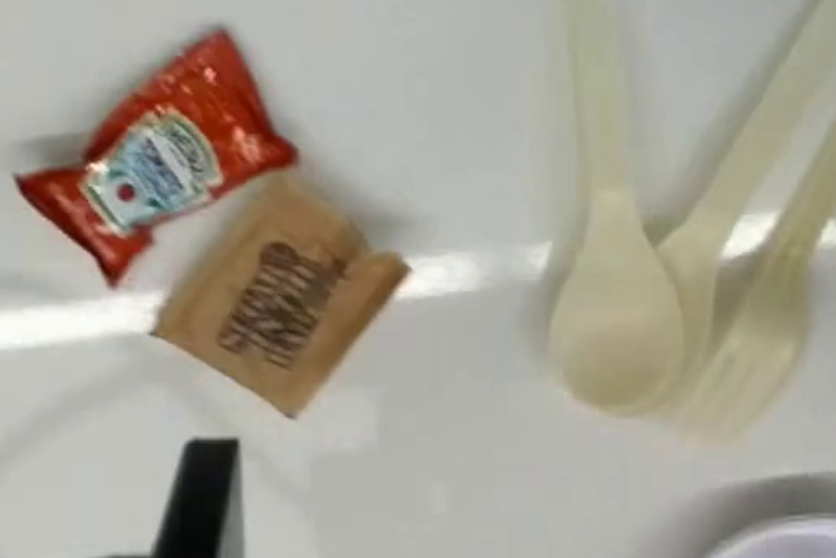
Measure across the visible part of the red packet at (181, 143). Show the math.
True size ≈ 6.2 cm
Edges: (59, 225), (258, 93)
Size in the image = sqrt((258 - 59)^2 + (225 - 93)^2) = 239 px
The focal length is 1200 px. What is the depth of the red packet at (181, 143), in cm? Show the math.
Distance from the camera = focal length * true size / size in the image = 1200 * 6.2 / 239 = 31.1 cm
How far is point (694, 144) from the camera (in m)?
0.32
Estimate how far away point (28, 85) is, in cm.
31.3
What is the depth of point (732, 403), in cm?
34.4
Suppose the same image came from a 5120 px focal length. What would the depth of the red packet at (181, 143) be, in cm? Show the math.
Distance from the camera = focal length * true size / size in the image = 5120 * 6.2 / 239 = 132.8 cm
